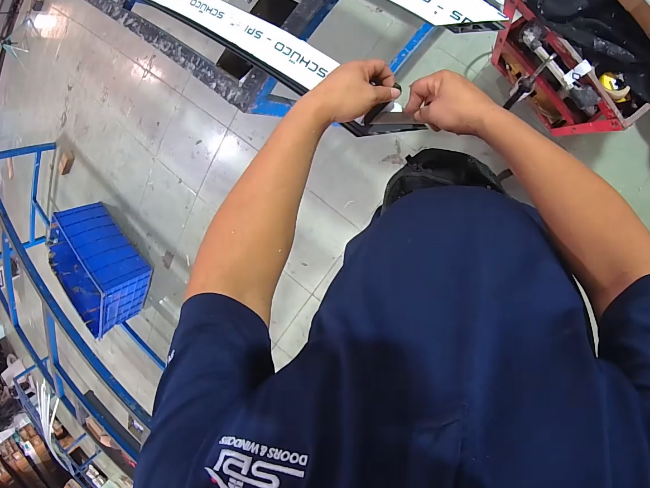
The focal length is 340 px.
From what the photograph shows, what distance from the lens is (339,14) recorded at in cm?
119.9

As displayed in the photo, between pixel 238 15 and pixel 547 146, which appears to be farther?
pixel 238 15

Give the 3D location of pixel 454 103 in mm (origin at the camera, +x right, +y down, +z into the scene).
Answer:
(151, -171, 366)

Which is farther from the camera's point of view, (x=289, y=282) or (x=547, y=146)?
(x=289, y=282)

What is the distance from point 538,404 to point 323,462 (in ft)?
0.381

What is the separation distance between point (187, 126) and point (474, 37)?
1476mm

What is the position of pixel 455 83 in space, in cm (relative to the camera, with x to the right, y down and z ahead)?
(15.4, -19.8, 36.4)

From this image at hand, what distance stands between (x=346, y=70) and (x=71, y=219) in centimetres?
230.2

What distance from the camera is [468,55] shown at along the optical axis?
112.1 centimetres

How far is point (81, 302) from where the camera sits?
1983 millimetres

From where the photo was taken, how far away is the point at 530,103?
984 millimetres

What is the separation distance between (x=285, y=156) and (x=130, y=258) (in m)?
2.019

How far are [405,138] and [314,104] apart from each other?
3.278ft

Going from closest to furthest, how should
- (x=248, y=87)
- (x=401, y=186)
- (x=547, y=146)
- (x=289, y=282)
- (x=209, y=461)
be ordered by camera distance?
(x=209, y=461) → (x=547, y=146) → (x=401, y=186) → (x=248, y=87) → (x=289, y=282)

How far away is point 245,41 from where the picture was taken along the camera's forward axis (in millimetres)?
528

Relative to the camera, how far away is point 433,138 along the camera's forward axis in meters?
1.242

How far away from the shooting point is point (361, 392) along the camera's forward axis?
18.1 cm

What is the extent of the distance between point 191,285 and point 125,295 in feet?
6.467

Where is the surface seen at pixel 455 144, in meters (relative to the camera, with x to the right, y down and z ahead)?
(0.465, -0.369, 1.150)

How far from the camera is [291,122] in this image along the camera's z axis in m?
0.377

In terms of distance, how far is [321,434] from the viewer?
16.3 centimetres

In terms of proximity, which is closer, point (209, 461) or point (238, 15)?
point (209, 461)

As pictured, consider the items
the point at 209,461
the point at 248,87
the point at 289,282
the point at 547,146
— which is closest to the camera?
the point at 209,461
